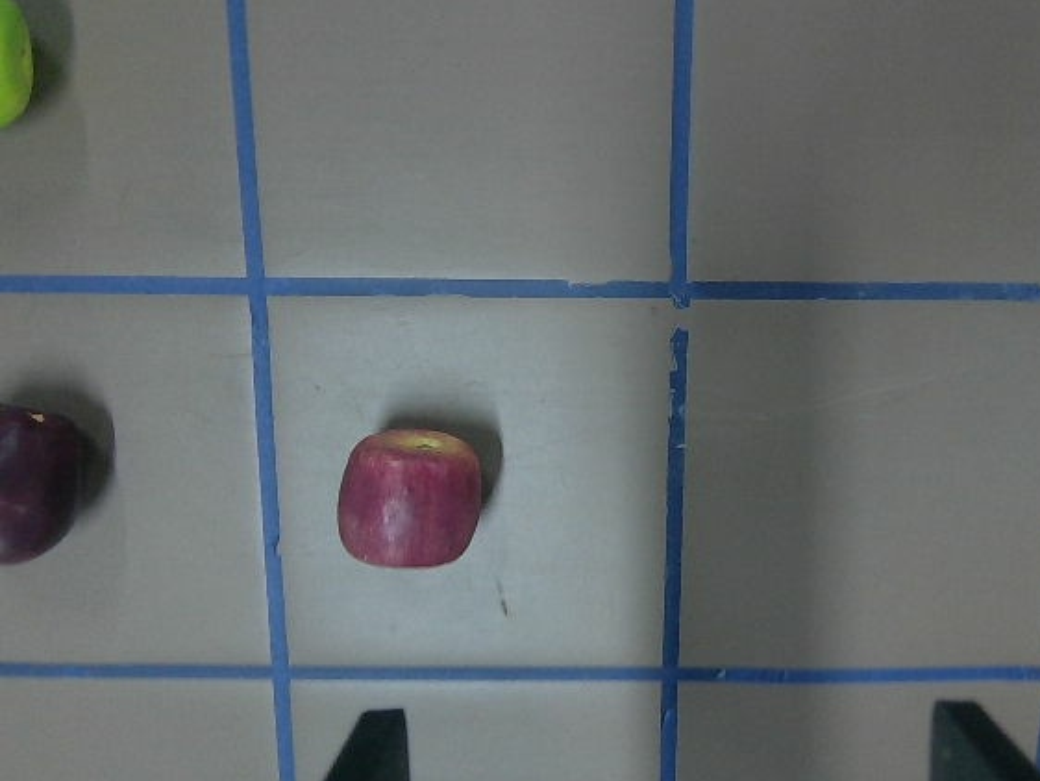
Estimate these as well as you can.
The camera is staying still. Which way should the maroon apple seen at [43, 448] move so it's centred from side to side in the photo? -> right
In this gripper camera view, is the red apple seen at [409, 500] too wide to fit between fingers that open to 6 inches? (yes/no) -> No
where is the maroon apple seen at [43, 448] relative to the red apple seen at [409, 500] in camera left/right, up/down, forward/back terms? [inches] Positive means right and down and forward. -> -8.0, -1.0, +0.9
